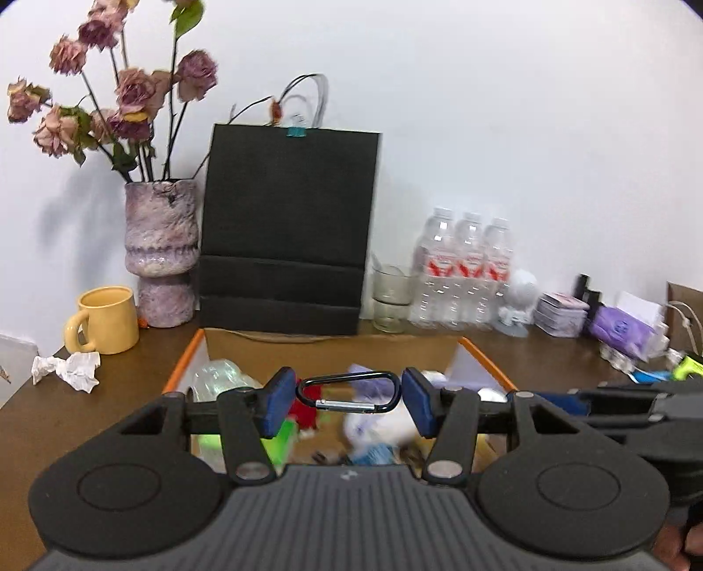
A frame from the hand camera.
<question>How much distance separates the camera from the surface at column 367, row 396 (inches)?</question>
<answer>11.8 inches</answer>
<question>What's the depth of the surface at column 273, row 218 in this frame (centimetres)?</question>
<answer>45.8 centimetres</answer>
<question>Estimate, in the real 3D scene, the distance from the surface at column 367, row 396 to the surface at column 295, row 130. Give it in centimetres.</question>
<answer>37.2 centimetres</answer>
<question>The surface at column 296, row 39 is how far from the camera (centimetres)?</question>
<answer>45.3 centimetres</answer>
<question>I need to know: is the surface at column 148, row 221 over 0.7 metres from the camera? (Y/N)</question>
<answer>N</answer>
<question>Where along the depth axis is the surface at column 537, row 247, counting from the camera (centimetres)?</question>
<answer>64.2 centimetres</answer>
